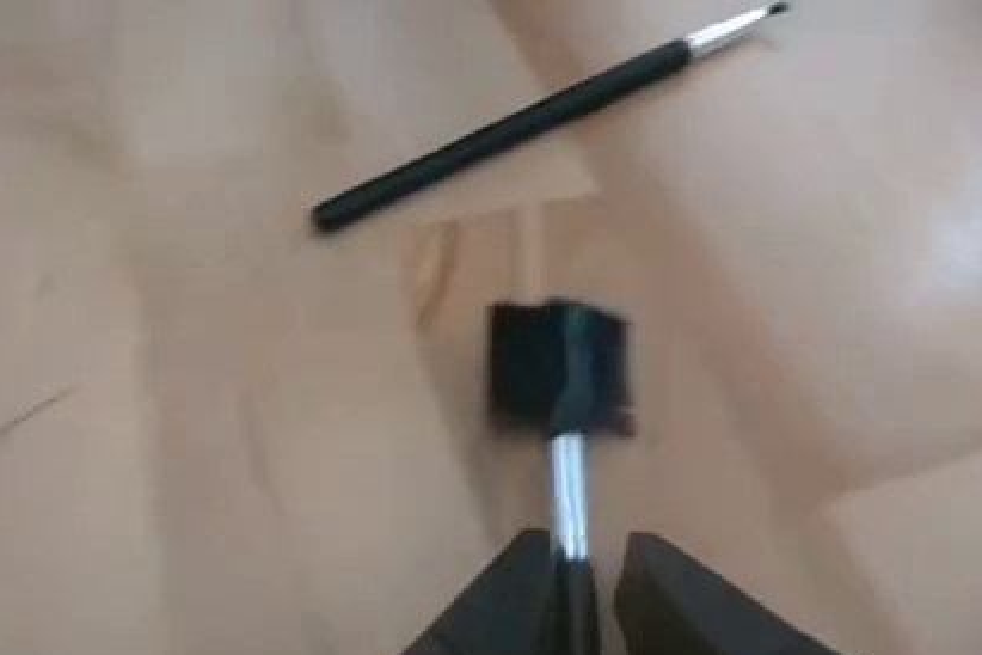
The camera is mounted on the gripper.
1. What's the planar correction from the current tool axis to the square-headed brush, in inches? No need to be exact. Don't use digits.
Left by zero inches, up by one inch
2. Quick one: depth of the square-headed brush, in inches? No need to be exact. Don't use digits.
Four inches
